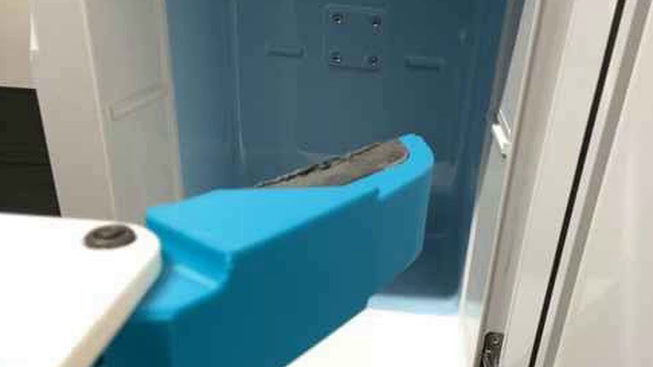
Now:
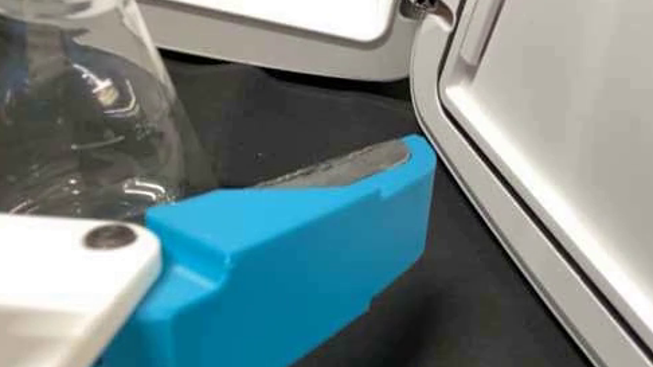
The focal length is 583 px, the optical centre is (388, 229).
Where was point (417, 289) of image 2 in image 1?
out of view
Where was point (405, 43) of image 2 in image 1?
out of view
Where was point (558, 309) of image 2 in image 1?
out of view
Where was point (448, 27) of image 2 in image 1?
out of view
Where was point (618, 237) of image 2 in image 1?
out of view
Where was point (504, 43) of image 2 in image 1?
out of view
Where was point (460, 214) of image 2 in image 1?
out of view
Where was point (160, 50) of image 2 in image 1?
out of view
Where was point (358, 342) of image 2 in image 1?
out of view
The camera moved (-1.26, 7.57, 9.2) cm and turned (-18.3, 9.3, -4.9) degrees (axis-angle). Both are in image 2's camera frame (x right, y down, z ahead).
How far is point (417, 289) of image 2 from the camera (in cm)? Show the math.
In image 1: out of view, so can't triangulate
Estimated depth ≈ 21.8 cm
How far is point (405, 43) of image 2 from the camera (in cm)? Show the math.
In image 1: out of view, so can't triangulate
Estimated depth ≈ 28.6 cm
